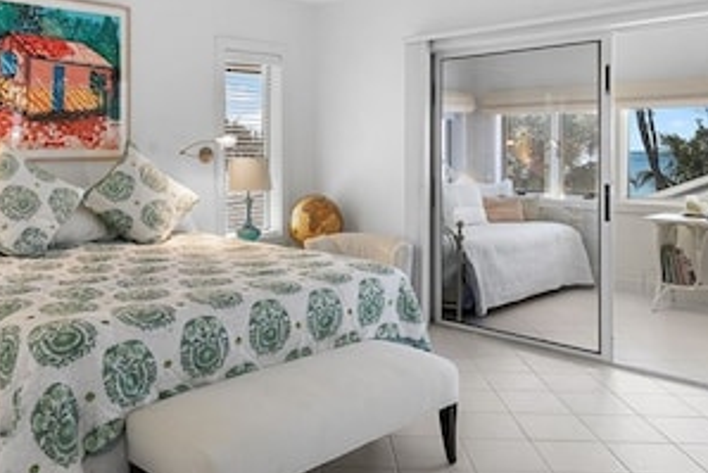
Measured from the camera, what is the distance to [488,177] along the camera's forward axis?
4952mm

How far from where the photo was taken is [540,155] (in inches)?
182

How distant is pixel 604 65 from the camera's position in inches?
168

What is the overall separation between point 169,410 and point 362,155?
11.5 feet

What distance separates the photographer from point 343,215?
5696 mm

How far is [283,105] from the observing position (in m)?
5.47

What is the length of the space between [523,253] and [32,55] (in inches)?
143

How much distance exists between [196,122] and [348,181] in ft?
4.79

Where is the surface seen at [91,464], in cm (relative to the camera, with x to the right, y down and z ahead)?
(-91, 77, 230)

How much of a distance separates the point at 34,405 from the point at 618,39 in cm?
598

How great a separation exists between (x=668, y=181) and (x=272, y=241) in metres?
3.68

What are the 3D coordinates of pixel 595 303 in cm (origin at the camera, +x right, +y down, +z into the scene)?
(151, 38, 458)

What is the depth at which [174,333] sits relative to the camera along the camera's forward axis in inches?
96.7

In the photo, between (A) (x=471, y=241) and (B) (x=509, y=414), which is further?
(A) (x=471, y=241)

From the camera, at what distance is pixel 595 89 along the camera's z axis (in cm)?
432

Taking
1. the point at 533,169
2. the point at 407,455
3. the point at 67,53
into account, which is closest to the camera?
the point at 407,455

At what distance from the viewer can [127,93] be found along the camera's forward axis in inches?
170

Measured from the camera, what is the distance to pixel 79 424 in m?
2.21

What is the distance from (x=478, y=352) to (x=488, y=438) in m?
1.36

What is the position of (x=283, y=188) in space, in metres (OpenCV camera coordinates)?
(-0.62, -0.43, 5.58)

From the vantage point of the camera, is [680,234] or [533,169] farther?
[680,234]

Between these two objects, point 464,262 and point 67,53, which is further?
point 464,262

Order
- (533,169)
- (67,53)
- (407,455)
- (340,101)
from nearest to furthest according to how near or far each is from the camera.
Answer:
(407,455), (67,53), (533,169), (340,101)
